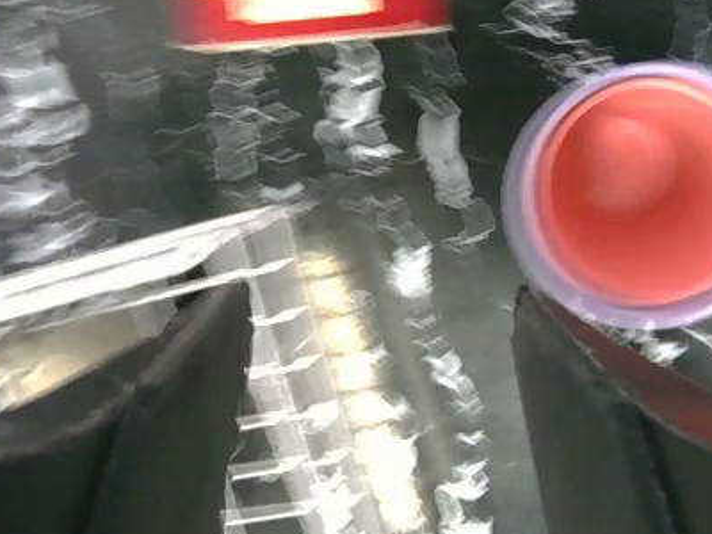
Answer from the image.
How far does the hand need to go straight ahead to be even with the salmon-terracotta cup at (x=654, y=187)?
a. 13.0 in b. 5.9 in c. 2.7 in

b

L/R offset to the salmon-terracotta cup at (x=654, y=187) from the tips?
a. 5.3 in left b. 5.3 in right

b

